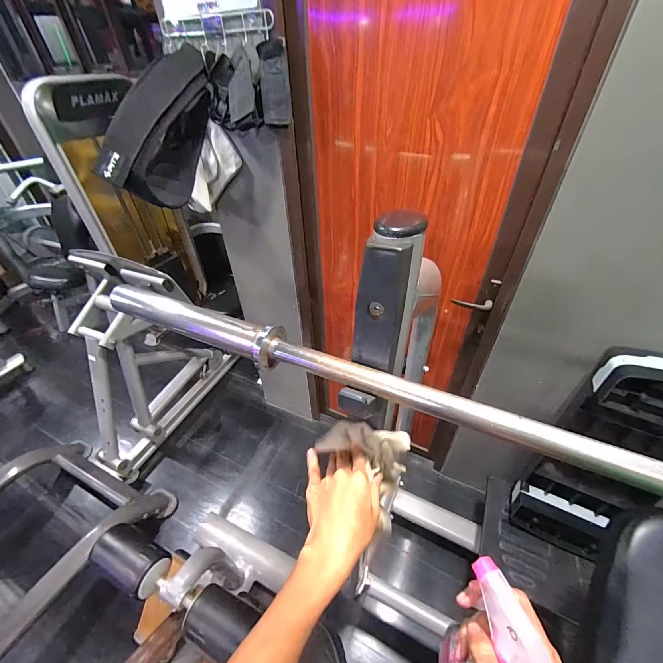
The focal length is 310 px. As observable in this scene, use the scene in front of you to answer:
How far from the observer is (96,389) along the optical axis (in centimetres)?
126.5

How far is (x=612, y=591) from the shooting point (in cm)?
59.2

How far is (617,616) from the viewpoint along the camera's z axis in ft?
1.90

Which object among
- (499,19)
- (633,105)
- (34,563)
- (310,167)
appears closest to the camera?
(499,19)

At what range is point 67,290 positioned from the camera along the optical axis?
7.090ft

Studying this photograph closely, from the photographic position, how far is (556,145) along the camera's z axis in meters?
0.64

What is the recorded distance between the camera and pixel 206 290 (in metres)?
2.51

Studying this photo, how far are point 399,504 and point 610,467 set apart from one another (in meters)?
1.12

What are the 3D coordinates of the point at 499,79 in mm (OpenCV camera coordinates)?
(339, -508, 635)

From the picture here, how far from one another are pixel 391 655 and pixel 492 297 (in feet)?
3.98

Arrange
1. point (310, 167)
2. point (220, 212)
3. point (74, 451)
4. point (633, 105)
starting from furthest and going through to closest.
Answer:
point (74, 451) > point (220, 212) > point (310, 167) > point (633, 105)

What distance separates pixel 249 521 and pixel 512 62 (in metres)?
1.66

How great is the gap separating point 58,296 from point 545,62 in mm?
2753

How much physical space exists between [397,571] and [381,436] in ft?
3.82

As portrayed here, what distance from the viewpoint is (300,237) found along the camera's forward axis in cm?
106.9

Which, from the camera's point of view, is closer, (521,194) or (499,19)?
(499,19)

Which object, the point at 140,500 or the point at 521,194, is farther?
the point at 140,500

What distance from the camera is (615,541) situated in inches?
24.41

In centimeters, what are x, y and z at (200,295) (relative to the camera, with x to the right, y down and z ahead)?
(-103.3, -28.5, 248.2)

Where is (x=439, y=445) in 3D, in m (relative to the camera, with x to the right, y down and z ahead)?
(0.478, 0.506, 1.394)

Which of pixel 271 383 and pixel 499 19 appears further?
pixel 271 383

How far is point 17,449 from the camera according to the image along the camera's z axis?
5.916 ft

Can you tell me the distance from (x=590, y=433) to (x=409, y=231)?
956 millimetres
